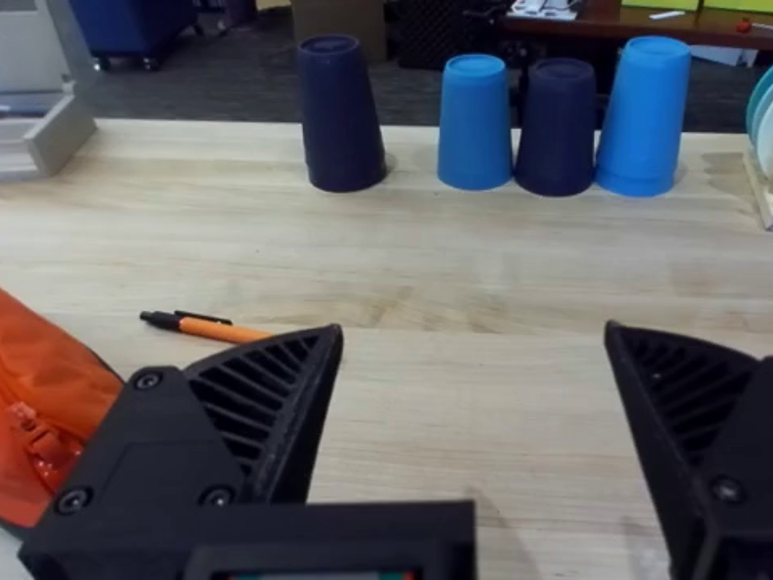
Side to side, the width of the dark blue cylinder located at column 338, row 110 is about 0.061 m.
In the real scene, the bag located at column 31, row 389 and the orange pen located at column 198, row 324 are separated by 0.136 m, point to point.
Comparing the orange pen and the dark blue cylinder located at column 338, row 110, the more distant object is the dark blue cylinder.
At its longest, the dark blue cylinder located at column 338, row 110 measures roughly 0.131 m.
